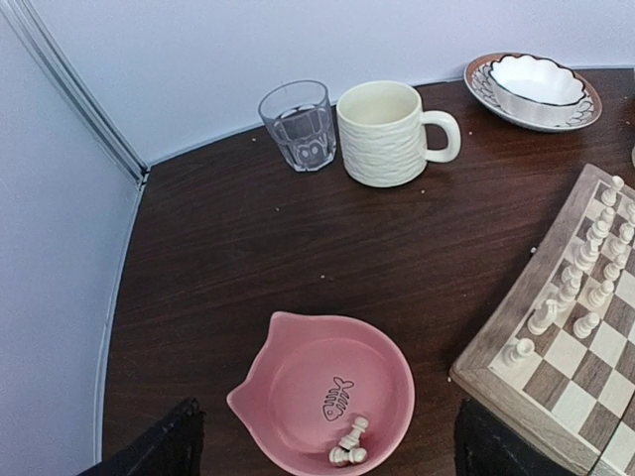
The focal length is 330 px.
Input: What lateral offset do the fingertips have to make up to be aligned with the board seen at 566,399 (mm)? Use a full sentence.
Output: The sideways correction needed to align the end effector with the board seen at 566,399 is 177 millimetres to the right.
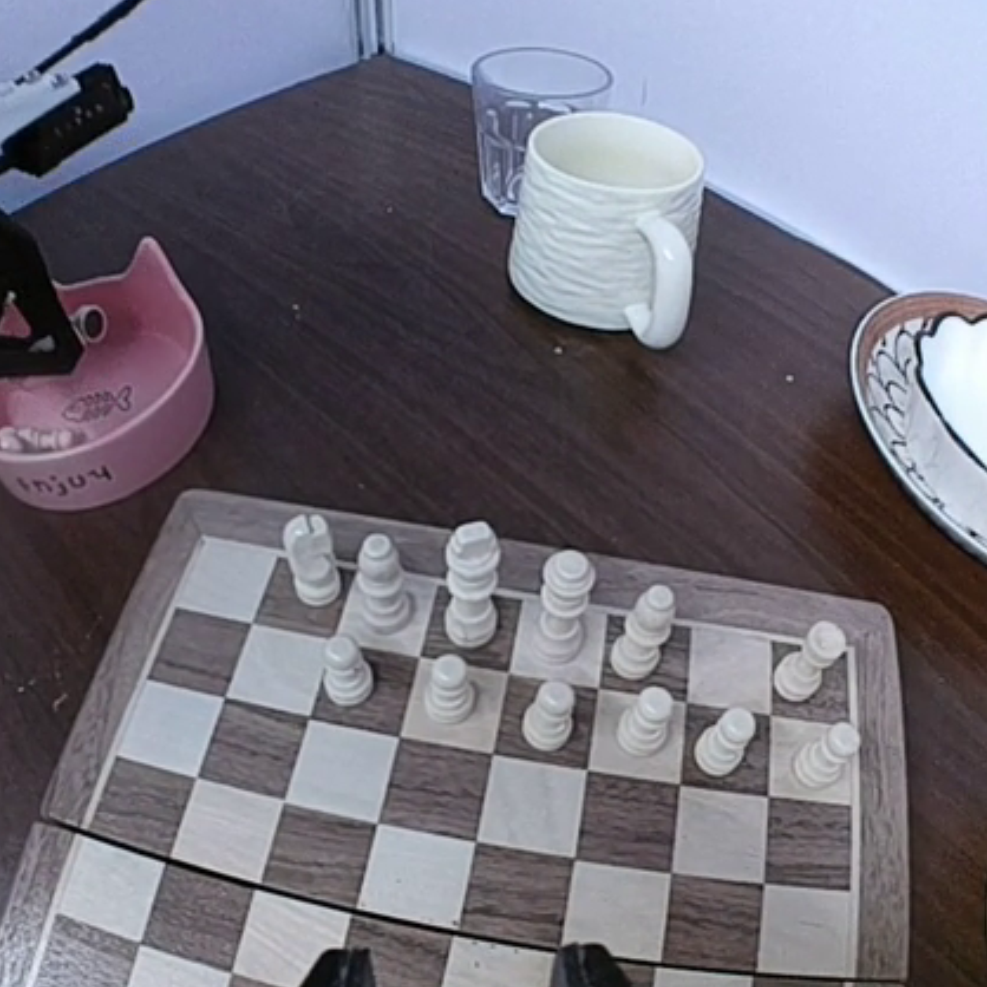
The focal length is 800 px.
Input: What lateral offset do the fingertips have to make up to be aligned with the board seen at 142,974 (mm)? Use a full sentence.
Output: The sideways correction needed to align the end effector with the board seen at 142,974 is 95 millimetres to the left.
